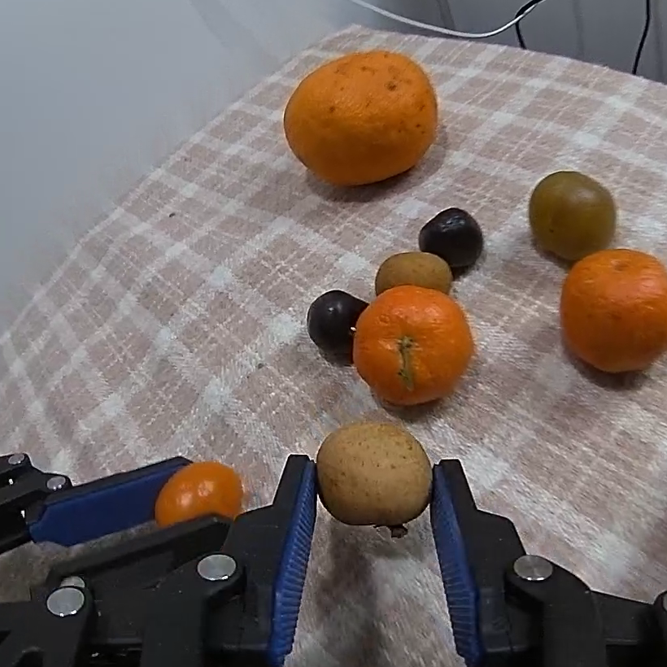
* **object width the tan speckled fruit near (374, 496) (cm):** 3
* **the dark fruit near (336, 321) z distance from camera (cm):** 17
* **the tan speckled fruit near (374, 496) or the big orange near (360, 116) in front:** tan speckled fruit
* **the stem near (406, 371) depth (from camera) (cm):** 14
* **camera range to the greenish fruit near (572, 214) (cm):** 16
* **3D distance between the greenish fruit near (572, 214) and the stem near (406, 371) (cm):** 8
